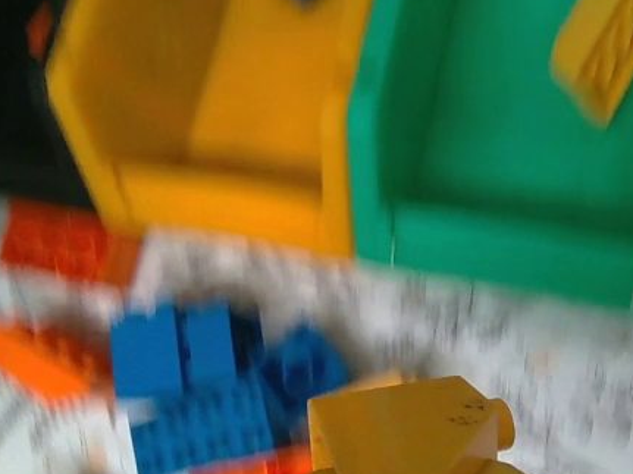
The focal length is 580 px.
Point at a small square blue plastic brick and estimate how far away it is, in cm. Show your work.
Location: (146, 339)
Opposite edges: (142, 314), (149, 396)
Apparent span = sqrt((149 - 142)**2 + (396 - 314)**2) = 82 px
Physical span ~ 3.5 cm
Distance from the camera = focal length * physical span / apparent span = 580 * 3.5 / 82 = 24.8 cm
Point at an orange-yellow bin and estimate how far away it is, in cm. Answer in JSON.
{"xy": [200, 84], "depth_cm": 28.8}
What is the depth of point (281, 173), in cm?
27.4
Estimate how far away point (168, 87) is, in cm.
26.6
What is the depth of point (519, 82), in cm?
25.8
